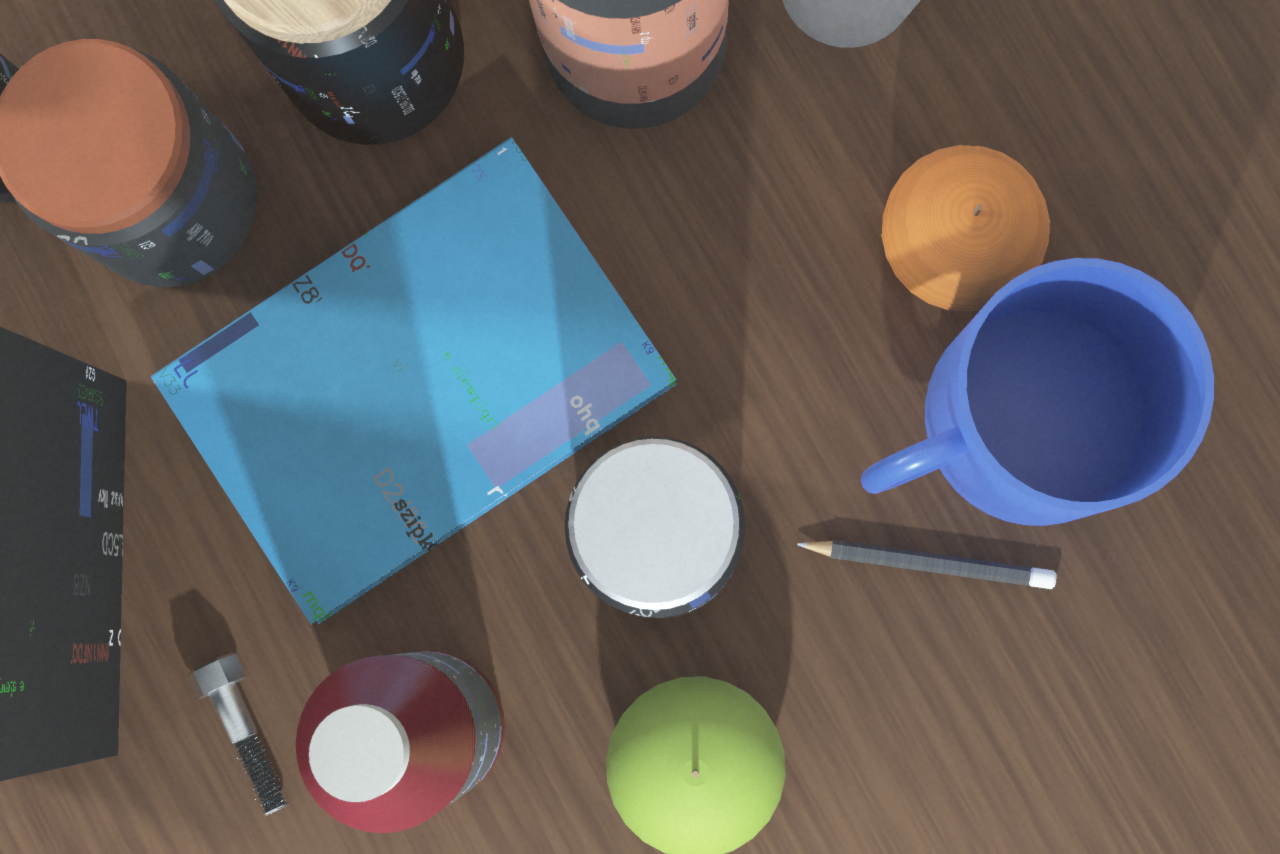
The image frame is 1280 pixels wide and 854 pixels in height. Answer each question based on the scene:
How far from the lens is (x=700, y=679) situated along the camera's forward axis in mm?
760

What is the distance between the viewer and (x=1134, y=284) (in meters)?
0.713

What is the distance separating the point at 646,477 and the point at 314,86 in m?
0.195

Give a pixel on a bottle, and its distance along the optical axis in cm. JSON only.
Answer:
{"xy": [398, 738], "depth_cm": 62.8}

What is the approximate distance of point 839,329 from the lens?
0.811 meters

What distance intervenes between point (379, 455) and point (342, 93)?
0.479ft

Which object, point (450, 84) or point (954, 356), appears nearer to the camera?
point (954, 356)

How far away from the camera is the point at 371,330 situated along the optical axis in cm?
80.0

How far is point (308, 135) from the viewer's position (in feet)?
2.710

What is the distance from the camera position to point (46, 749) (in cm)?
71.5

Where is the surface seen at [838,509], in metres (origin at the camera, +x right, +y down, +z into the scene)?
(0.080, 0.033, 0.804)

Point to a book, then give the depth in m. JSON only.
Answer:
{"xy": [413, 381], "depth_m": 0.798}

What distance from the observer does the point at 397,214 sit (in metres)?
0.805

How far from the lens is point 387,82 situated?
0.743 metres

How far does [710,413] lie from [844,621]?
100 millimetres

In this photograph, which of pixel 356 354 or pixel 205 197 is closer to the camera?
pixel 205 197

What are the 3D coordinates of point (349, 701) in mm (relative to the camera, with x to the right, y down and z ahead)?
(-96, 90, 656)

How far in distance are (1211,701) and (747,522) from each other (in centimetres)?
19.7
